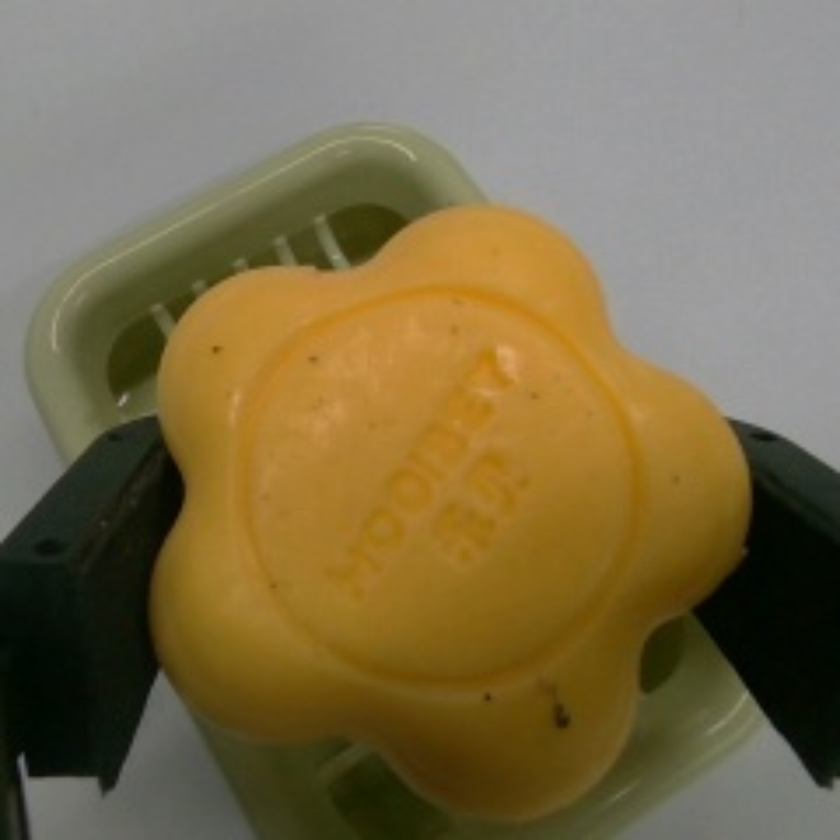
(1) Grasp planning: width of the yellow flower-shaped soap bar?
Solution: Best guess: 57 mm.
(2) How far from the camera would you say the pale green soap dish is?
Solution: 143 mm, roughly.
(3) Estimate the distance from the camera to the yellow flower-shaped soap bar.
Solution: Close to 67 mm.
